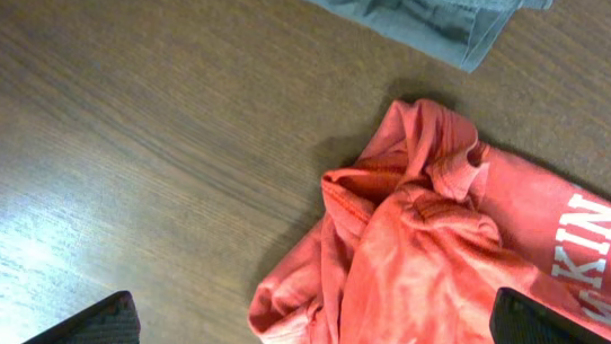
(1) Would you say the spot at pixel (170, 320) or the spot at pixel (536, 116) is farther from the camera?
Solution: The spot at pixel (170, 320)
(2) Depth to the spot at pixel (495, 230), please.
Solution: 219 mm
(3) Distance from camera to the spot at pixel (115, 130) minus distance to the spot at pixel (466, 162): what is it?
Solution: 41 mm
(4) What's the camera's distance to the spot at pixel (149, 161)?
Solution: 257 mm
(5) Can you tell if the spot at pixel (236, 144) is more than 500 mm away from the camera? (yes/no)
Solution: No
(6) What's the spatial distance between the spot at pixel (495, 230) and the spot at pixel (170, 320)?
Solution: 241 mm
